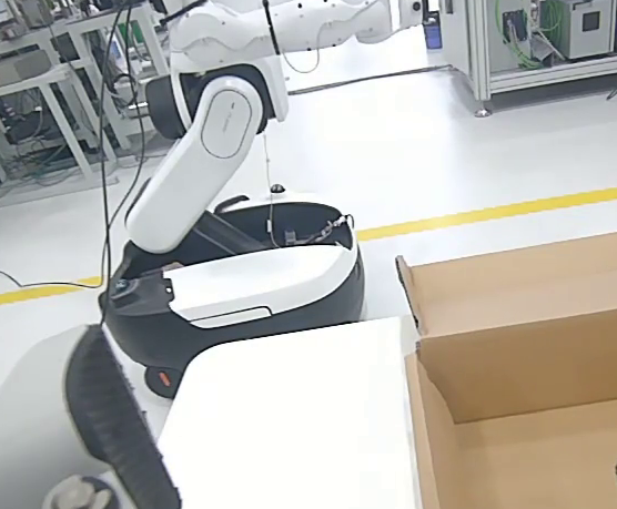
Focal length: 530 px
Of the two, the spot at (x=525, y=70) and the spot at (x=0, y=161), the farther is the spot at (x=0, y=161).
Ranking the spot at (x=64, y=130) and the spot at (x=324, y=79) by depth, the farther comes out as the spot at (x=324, y=79).
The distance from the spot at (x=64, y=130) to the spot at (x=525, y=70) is 262 cm.
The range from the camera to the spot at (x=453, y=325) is 34 cm.
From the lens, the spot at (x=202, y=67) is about 116 cm away.
